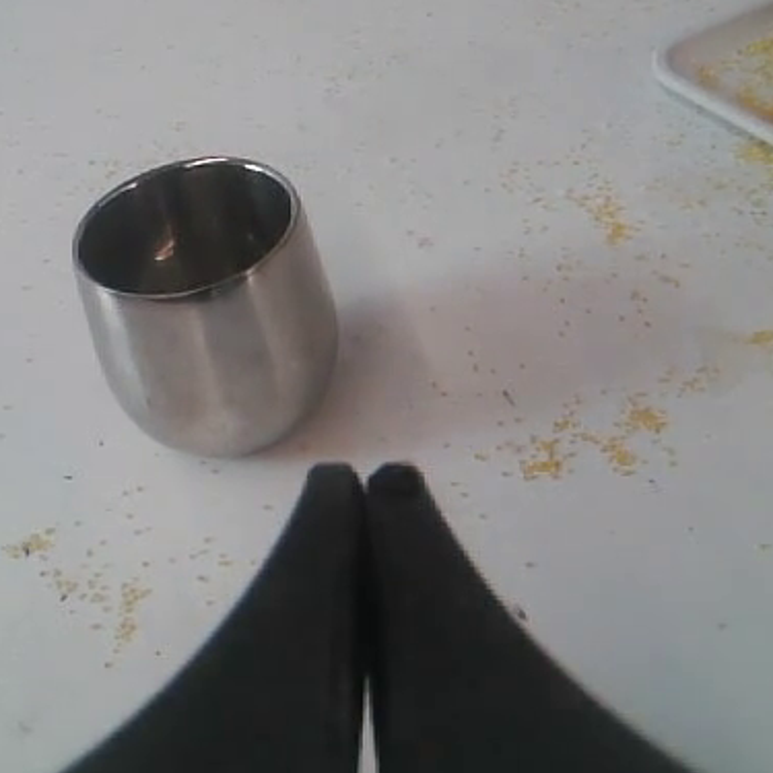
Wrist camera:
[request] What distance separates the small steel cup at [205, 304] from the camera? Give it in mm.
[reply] approximately 269 mm
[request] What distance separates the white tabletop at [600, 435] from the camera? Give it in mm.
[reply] approximately 307 mm
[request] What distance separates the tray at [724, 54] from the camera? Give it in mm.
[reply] approximately 466 mm
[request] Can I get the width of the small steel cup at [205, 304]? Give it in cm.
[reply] approximately 6.9 cm
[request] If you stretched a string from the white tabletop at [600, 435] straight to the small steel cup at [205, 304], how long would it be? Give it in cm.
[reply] approximately 12.7 cm
